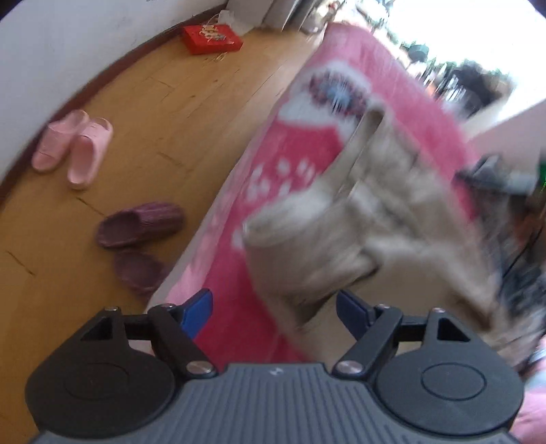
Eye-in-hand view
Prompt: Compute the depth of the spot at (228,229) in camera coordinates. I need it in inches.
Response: The depth is 9.7 in.

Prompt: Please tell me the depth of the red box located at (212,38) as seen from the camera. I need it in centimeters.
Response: It's 89.6 cm away.

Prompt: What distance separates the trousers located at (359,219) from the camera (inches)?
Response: Approximately 6.6 in.

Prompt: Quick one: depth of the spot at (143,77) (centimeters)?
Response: Somewhere near 75.2 cm.

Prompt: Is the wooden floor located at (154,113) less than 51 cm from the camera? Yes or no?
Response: No

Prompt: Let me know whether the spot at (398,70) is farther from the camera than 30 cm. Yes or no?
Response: Yes

